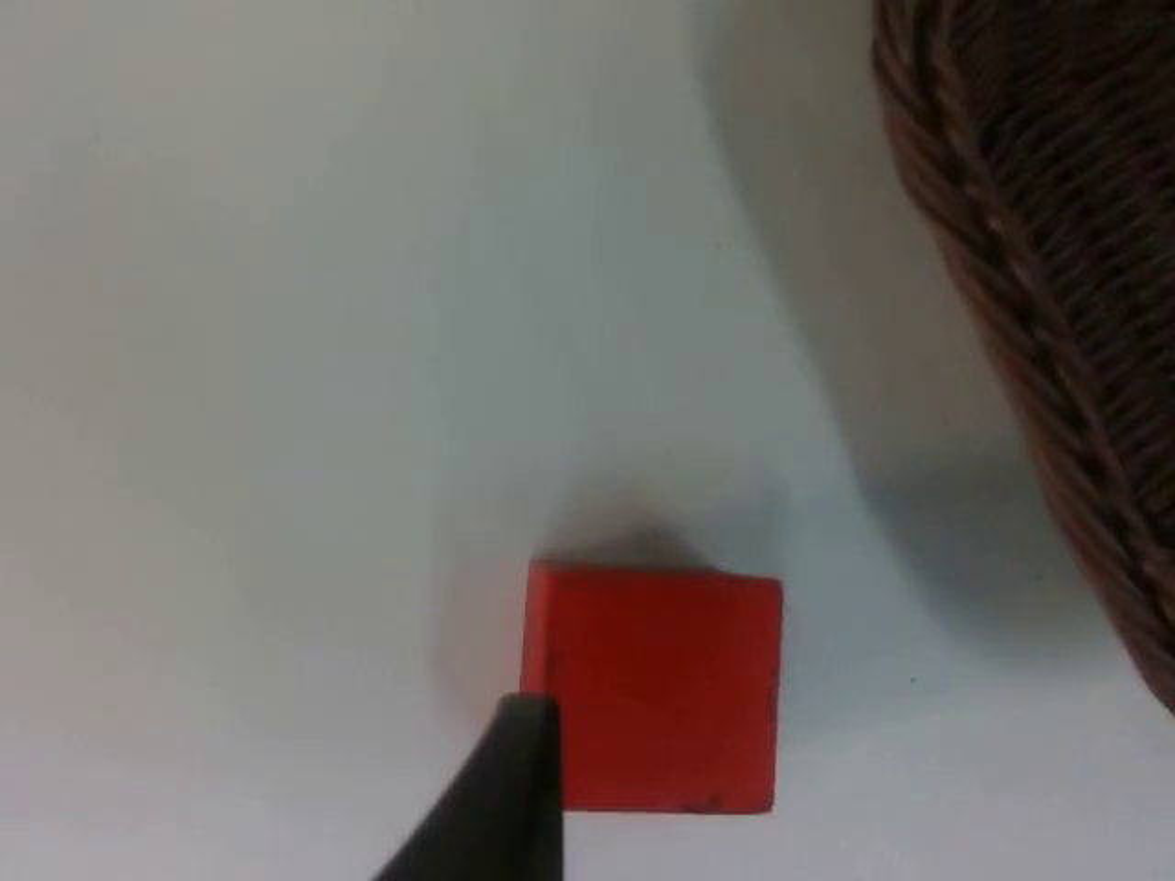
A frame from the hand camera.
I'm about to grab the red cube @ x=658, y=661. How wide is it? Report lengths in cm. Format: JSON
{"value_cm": 5.1}
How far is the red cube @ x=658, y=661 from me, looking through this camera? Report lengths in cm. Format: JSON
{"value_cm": 22.4}
